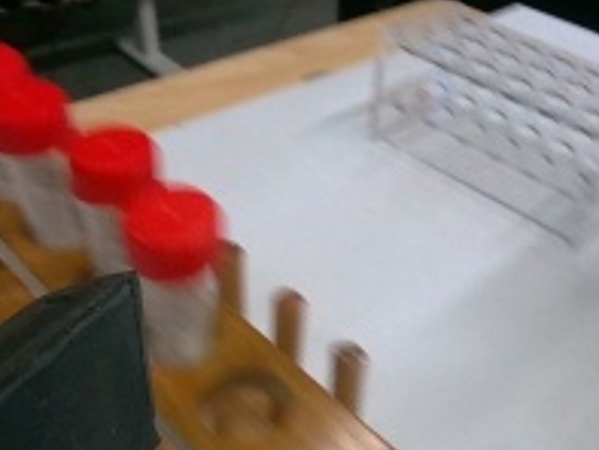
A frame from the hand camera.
pixel (430,284) camera range:
32.4 cm
farther of pixel (345,141) and pixel (275,53):
pixel (275,53)
pixel (460,263) camera depth:
33.9 cm
estimated depth of pixel (430,390):
27.2 cm
pixel (92,132) vs pixel (339,47) farther:
pixel (339,47)
3D distance between pixel (430,284) and pixel (430,390):
6.7 cm
